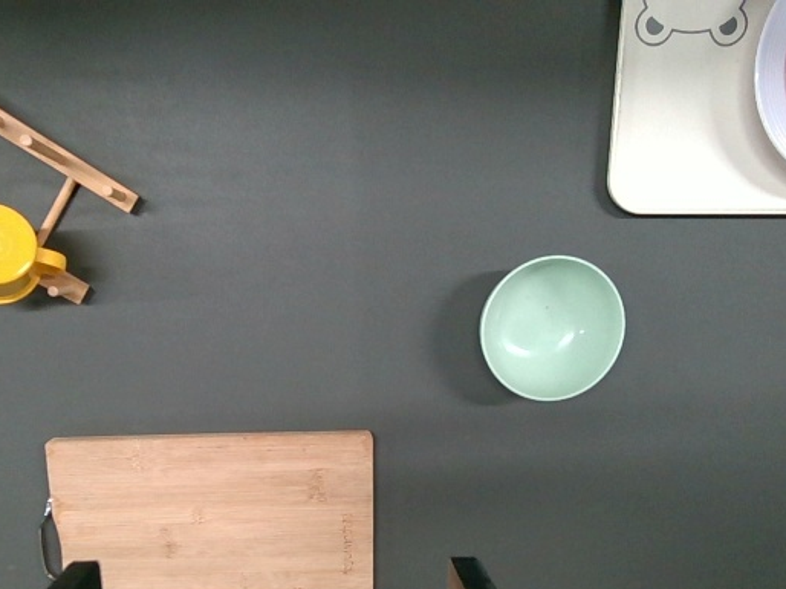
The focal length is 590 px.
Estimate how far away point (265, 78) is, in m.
0.549
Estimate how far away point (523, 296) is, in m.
0.576
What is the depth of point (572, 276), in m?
0.554
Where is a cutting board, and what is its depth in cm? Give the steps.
Position in the image: (230, 539)
Opposite edges: (62, 545), (372, 538)
Apparent size = √((372 − 62)² + (545 − 538)²) = 310 px
Physical size ≈ 32.3 cm
Depth = focal length × physical size / apparent size = 590 × 32.3 / 310 = 61.5 cm
